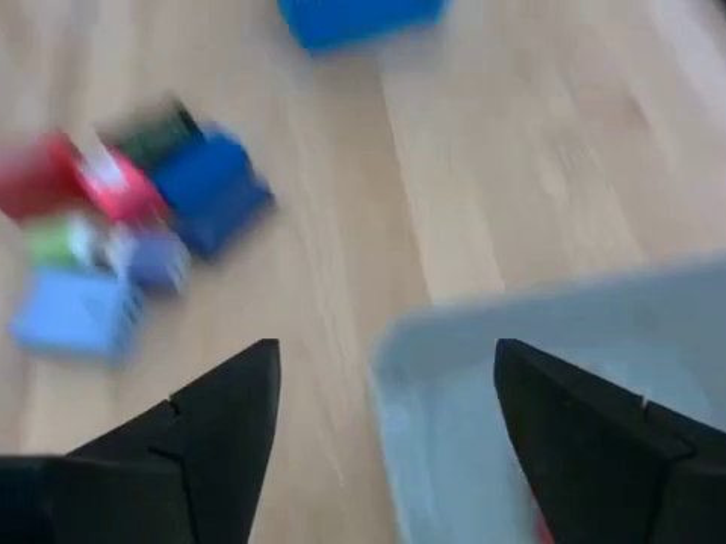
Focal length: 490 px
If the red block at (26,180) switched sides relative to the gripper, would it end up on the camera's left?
no
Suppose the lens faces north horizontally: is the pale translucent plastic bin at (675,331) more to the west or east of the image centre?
east
